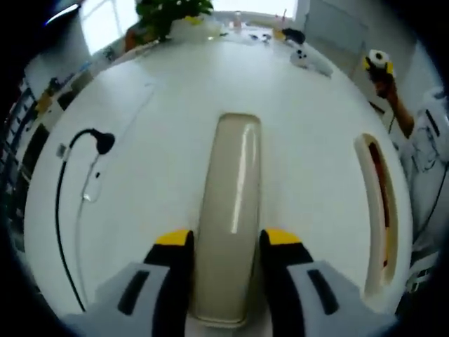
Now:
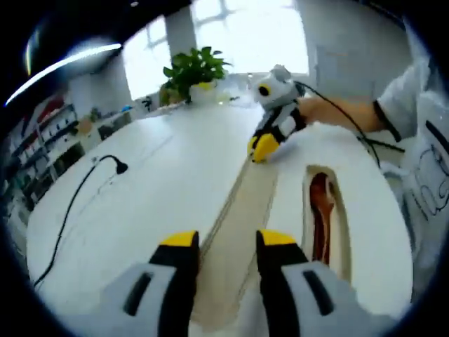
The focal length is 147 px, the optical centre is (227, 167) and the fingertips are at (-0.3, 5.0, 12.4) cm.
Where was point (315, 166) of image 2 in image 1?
[367, 135]
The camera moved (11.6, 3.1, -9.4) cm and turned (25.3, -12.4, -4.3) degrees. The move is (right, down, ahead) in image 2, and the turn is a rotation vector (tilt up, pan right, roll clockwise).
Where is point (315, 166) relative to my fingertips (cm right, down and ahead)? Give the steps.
In image 1: (367, 135)
Lens distortion: too large to triangulate
Estimated depth ≈ 19.4 cm
Right of the camera ≈ 13.2 cm
Down from the camera ≈ 0.0 cm
From the fingertips = (right, down, depth) - fingertips = (13.2, 0.0, 19.4) - (-0.3, 5.0, 12.4) = (13.5, -5.0, 7.0) cm
Between the fingers? no
